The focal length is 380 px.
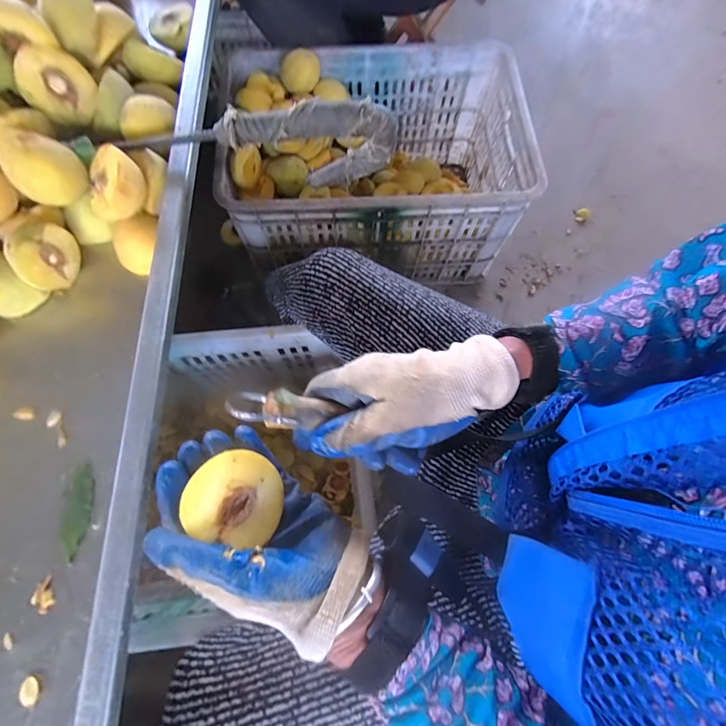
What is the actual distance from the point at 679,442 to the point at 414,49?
804 mm

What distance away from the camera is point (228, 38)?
79.0 cm

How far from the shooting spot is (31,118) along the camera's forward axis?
0.371m

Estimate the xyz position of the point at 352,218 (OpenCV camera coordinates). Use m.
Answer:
(-0.017, -0.240, 0.627)

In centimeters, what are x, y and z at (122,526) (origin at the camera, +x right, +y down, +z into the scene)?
(-17.7, 12.0, 27.8)

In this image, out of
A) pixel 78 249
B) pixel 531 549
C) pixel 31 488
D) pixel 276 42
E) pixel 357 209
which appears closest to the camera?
pixel 531 549

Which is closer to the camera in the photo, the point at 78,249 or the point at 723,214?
the point at 78,249

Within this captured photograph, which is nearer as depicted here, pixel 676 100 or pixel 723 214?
pixel 723 214

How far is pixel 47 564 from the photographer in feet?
1.041

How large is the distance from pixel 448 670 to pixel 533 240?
89.0 centimetres

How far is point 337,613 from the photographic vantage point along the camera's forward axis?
0.216m

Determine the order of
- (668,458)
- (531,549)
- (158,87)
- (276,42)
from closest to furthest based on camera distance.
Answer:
(668,458), (531,549), (158,87), (276,42)

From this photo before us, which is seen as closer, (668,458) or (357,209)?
(668,458)

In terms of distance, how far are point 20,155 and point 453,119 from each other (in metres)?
0.797

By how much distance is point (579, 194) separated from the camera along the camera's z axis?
0.969 meters

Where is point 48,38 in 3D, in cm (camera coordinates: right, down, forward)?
(-31.7, -32.7, 38.1)

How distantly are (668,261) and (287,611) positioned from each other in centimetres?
34.5

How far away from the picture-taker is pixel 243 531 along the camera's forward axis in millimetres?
242

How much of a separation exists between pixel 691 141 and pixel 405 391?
1348 mm

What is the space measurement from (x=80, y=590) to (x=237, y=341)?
12.04 inches

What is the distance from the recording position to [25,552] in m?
0.322

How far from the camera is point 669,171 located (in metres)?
1.008

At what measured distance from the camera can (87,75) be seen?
40.4cm
